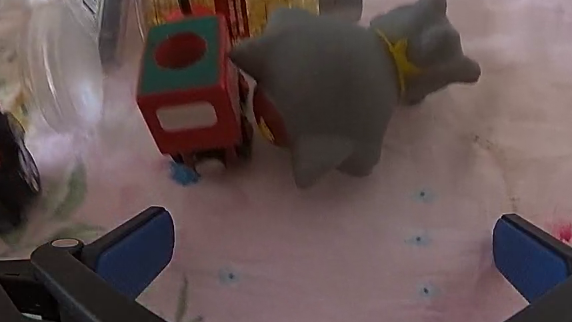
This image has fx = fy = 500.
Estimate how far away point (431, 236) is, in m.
0.15
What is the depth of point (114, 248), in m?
0.10
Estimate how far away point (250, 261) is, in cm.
15.1
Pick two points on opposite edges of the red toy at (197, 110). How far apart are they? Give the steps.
True span ≈ 4.7 cm
Endpoints: (170, 22), (212, 159)
Apparent span = √((212 − 170)² + (159 − 22)²) = 143 px
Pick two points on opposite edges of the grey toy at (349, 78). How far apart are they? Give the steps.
True span ≈ 7.1 cm
Endpoints: (260, 123), (453, 27)
Apparent span = √((453 − 260)² + (123 − 27)²) = 216 px
